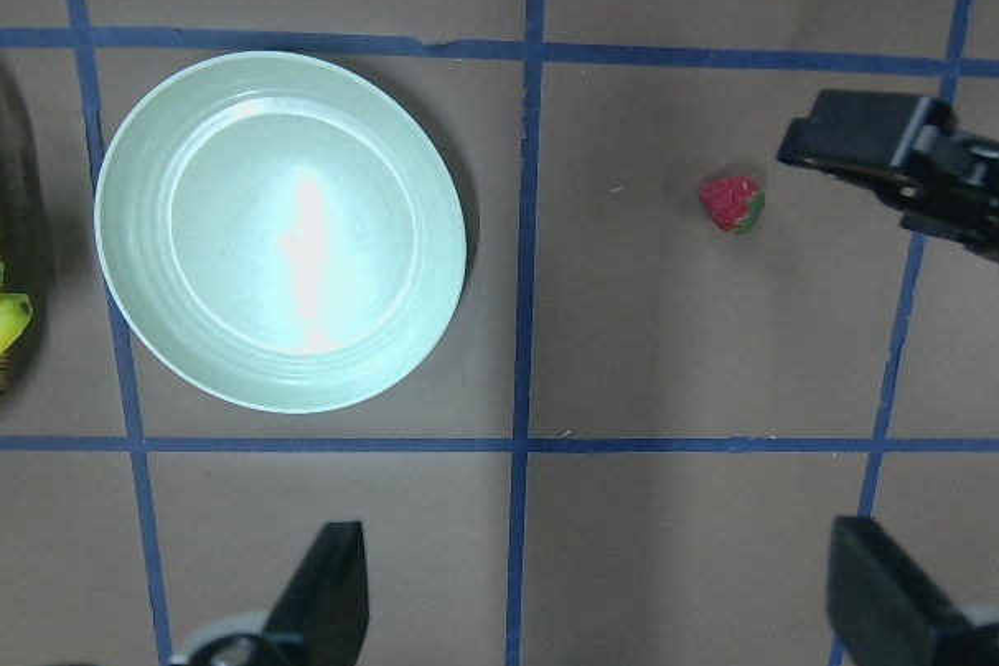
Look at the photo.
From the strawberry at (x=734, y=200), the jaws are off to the left as seen in the photo.
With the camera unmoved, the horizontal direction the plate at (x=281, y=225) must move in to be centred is right.
